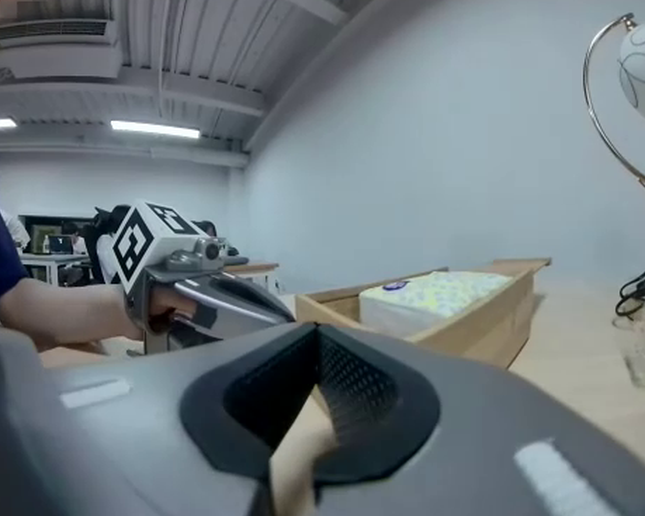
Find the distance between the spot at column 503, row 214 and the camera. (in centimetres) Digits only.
63.8
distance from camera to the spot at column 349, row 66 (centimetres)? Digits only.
98.2
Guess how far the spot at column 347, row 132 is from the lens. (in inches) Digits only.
43.2
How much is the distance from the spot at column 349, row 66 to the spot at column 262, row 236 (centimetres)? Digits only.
166.8
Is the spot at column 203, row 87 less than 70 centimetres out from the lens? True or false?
false
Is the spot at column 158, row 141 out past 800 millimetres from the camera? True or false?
true
